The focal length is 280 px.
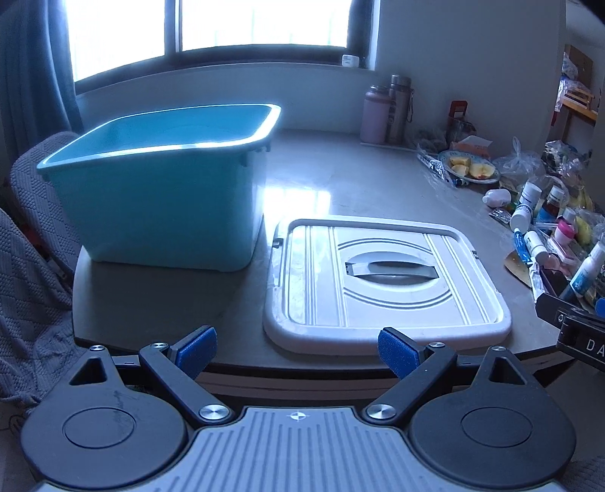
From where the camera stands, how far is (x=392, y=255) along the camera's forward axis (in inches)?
15.23

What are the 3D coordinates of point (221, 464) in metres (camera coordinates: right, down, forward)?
(-0.015, 0.038, 0.043)

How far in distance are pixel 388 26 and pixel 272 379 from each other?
3.287ft

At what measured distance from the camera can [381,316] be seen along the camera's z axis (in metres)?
0.30

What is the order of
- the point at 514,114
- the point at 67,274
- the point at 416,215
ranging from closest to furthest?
1. the point at 416,215
2. the point at 67,274
3. the point at 514,114

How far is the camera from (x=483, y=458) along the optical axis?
1.50 inches

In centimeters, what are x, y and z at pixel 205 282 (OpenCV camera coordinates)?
(-12.1, 2.4, 34.4)

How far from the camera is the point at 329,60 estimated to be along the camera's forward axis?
33.52 inches

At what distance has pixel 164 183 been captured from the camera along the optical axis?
255mm

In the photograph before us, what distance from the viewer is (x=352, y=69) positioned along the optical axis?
757 mm

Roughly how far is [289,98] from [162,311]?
0.81 m

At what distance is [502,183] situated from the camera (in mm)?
626

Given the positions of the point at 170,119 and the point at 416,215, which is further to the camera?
the point at 416,215

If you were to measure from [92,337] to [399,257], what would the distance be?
1.363ft

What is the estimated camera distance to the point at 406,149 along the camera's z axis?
81.7cm

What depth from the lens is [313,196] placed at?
0.53 metres

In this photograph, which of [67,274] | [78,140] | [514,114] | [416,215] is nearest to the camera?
[78,140]

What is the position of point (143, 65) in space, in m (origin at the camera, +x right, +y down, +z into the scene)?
(-0.620, -0.774, 0.777)

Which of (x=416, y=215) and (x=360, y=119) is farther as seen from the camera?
(x=360, y=119)

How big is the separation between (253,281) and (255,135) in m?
0.18

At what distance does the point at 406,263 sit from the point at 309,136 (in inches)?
24.69

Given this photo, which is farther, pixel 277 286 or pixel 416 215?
pixel 416 215

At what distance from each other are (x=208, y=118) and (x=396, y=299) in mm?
385
